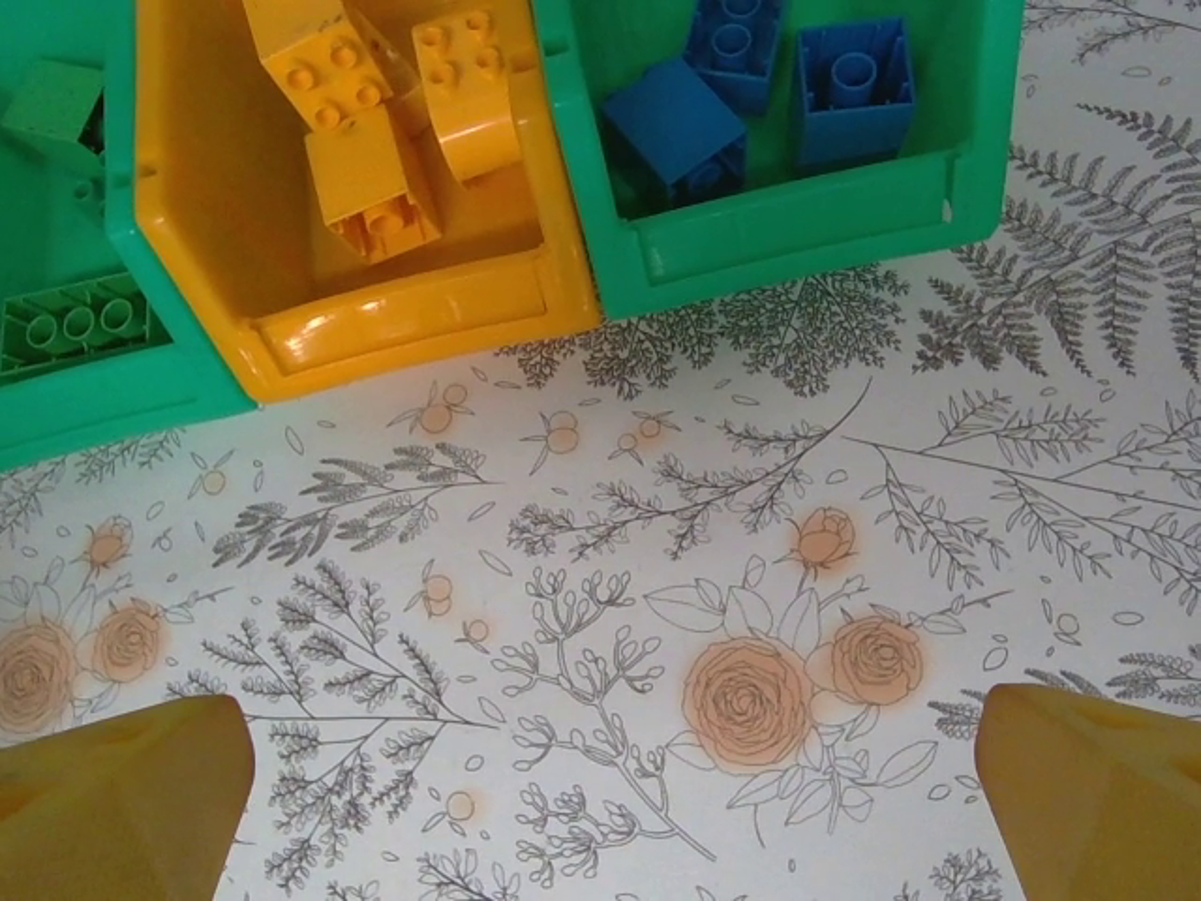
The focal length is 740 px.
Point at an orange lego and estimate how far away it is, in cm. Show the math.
Pixel: (372, 196)
Edges: (319, 203), (419, 169)
Span in the image = √((419 − 319)² + (203 − 169)²) = 106 px
Physical span ≈ 3.6 cm
Distance from the camera = focal length × physical span ÷ span in the image = 740 × 3.6 ÷ 106 = 25.1 cm
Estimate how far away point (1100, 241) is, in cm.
23.9
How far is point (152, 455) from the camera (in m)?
0.280
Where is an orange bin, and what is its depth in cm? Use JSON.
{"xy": [297, 314], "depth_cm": 22.9}
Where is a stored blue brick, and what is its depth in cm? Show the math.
Pixel: (668, 117)
Edges: (643, 164), (727, 106)
Span in the image = √((727 − 643)² + (164 − 106)²) = 102 px
Physical span ≈ 3.2 cm
Distance from the camera = focal length × physical span ÷ span in the image = 740 × 3.2 ÷ 102 = 23.2 cm
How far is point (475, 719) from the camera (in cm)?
23.8
